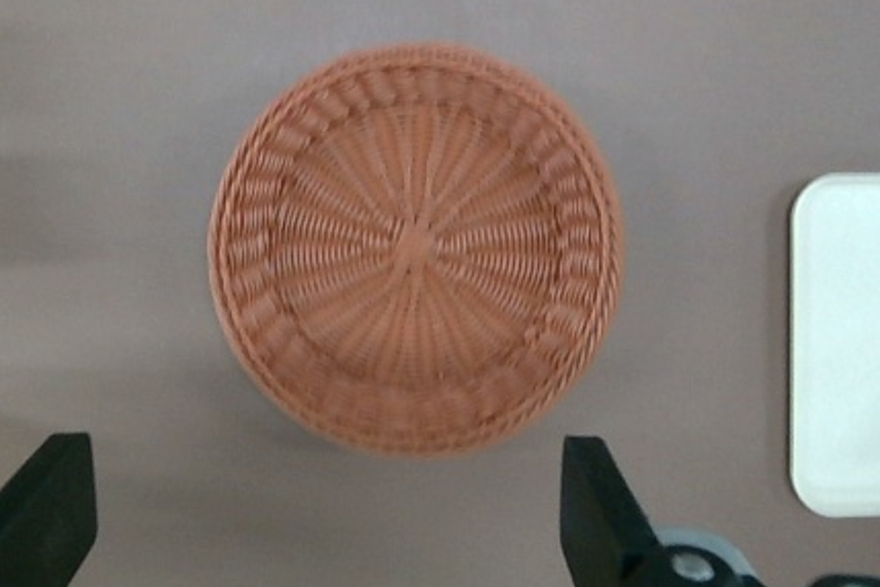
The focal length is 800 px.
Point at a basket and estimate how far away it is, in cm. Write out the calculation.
Position in the image: (417, 237)
Edges: (210, 249), (622, 249)
Size in pixels = 622 - 210 = 412 px
Physical size ≈ 29.1 cm
Depth = focal length × physical size / size in pixels = 800 × 29.1 / 412 = 56.5 cm
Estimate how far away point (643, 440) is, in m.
0.623
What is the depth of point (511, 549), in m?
0.624
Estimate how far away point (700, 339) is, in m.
0.622
